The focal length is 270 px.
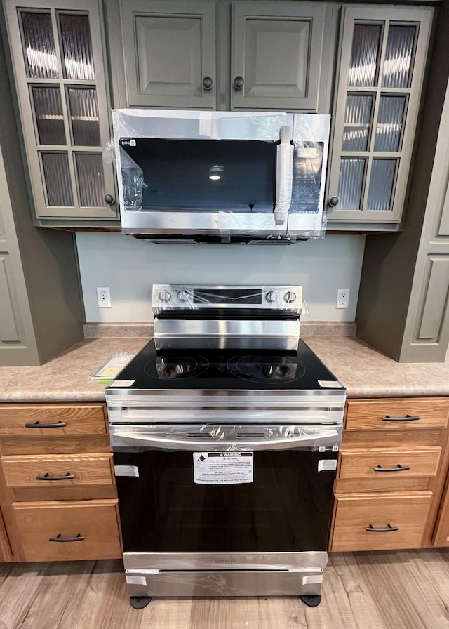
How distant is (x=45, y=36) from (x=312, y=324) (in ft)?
5.52

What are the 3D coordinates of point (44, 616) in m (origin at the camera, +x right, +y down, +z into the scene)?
(-0.71, 1.19, 1.08)

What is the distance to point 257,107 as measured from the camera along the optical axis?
1037mm

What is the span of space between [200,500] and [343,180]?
138cm

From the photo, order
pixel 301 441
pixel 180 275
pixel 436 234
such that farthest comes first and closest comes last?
pixel 180 275 → pixel 436 234 → pixel 301 441

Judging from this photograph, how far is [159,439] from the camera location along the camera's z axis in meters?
0.92

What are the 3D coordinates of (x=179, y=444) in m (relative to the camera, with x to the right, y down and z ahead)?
(-0.15, 0.44, 0.92)

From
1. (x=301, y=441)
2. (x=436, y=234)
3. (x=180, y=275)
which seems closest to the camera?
(x=301, y=441)

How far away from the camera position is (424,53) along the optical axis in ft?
3.37

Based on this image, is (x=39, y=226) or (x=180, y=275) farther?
(x=180, y=275)

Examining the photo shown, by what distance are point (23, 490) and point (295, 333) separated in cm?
131

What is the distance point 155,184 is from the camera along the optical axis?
1.01 m

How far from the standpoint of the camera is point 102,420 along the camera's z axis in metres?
1.01

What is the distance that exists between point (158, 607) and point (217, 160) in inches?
69.8

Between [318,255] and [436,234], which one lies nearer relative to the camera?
[436,234]

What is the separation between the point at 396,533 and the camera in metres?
1.16

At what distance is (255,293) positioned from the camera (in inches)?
54.7

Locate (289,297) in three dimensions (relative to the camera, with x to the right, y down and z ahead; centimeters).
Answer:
(33, -9, 138)

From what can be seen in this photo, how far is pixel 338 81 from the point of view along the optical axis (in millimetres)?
1026

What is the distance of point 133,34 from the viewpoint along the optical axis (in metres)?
0.97

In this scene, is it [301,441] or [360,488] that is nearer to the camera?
[301,441]

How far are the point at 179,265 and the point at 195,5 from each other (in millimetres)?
991

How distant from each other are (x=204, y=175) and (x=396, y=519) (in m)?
1.60
